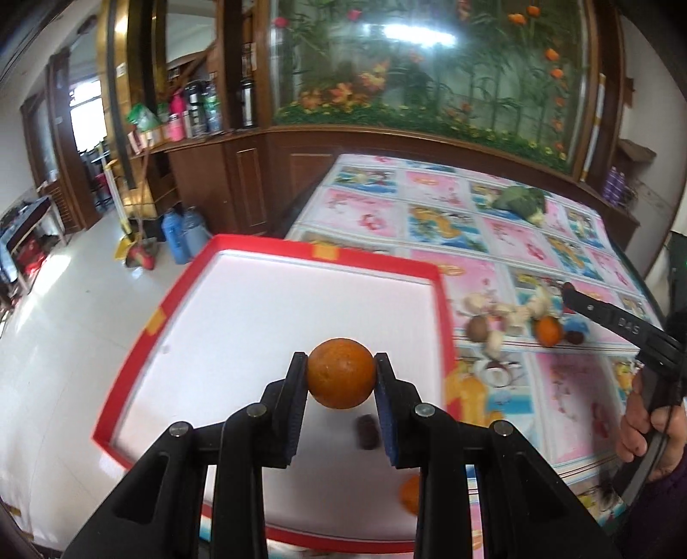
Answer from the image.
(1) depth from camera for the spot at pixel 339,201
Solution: Its depth is about 435 mm.
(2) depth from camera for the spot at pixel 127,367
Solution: Its depth is about 160 mm.
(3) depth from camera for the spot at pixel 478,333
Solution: Its depth is about 228 mm.
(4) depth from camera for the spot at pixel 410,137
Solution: Its depth is about 1097 mm.
